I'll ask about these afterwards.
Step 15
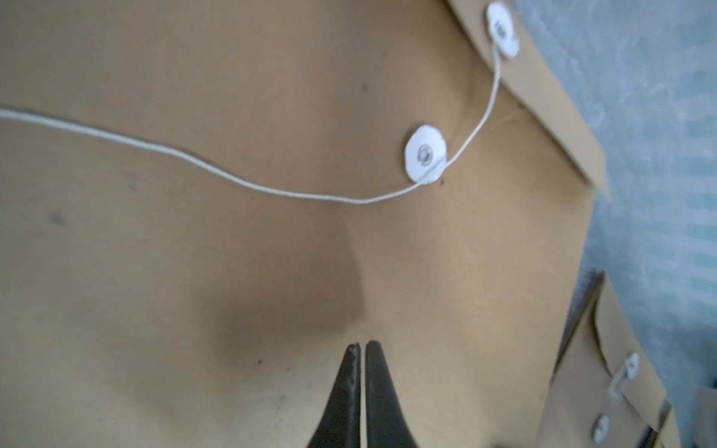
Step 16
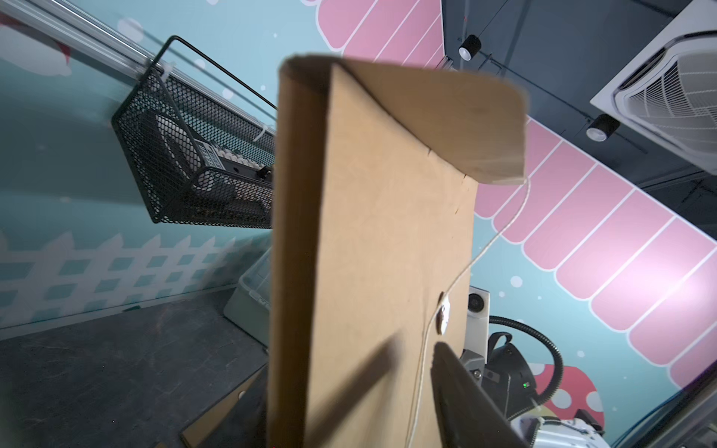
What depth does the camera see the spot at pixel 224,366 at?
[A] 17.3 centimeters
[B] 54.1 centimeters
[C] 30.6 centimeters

[B] 54.1 centimeters

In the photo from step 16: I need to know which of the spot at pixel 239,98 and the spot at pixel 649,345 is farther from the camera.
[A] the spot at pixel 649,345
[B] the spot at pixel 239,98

[A] the spot at pixel 649,345

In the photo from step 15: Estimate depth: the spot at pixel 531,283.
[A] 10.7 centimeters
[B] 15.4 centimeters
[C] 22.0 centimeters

[B] 15.4 centimeters

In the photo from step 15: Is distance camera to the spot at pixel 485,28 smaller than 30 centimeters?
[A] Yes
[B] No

[A] Yes

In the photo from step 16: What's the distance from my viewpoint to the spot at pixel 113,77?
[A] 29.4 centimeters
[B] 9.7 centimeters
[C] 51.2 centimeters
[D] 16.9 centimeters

[A] 29.4 centimeters

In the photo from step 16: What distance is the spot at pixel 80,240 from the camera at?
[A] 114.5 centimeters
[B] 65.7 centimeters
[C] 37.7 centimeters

[C] 37.7 centimeters

